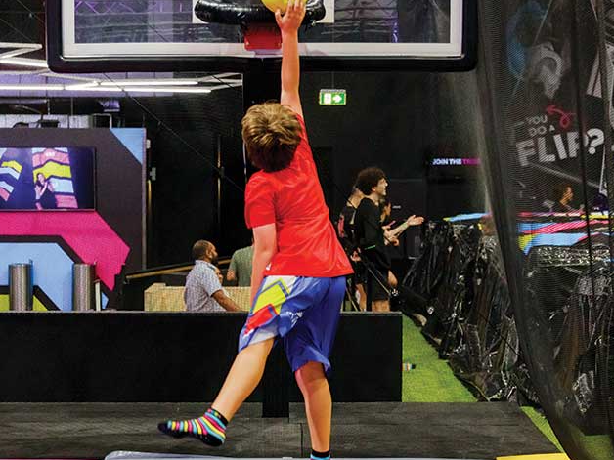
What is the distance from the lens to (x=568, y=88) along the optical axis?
328cm

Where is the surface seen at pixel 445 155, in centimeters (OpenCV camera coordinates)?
(143, -77, 1018)

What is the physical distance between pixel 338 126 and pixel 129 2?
17.6 ft

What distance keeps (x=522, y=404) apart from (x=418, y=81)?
4771 millimetres

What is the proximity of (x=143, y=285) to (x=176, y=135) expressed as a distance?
1.88 m

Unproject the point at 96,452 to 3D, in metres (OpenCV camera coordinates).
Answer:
(-0.90, 0.95, 4.15)

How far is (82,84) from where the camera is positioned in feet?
30.4

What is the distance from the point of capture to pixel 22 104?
931 centimetres

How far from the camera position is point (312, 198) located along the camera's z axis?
317cm

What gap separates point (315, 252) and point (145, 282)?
15.8 feet

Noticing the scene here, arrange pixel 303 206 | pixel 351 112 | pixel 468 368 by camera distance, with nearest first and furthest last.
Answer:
1. pixel 303 206
2. pixel 468 368
3. pixel 351 112

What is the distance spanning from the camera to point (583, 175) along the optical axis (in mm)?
3226

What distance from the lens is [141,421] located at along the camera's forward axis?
188 inches

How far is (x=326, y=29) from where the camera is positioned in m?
4.44

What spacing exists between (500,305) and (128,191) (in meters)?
3.43

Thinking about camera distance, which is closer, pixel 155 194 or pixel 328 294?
pixel 328 294

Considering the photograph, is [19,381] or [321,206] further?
[19,381]

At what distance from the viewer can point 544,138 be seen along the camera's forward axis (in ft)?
11.6

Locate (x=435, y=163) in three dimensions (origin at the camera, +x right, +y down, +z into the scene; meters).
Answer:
(1.33, -0.69, 10.15)

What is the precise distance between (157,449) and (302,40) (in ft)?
6.38

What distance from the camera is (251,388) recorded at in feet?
10.4

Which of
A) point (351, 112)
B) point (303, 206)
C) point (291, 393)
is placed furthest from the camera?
point (351, 112)

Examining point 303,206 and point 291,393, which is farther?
point 291,393
